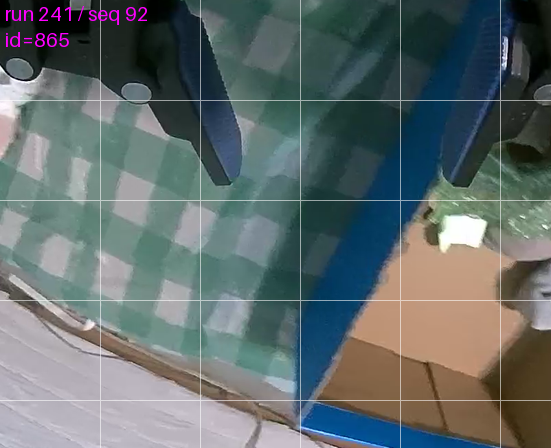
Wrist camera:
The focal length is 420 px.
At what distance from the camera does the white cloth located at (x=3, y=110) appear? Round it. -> 0.27 m from the camera.
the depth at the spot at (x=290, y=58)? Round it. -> It's about 0.25 m away.
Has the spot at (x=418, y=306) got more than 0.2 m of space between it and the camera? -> Yes
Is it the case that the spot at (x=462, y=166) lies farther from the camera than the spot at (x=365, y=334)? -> No
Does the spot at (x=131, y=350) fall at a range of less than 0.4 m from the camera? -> No
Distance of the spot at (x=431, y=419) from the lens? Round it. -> Close to 0.28 m.
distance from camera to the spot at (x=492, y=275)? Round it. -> Around 0.31 m.
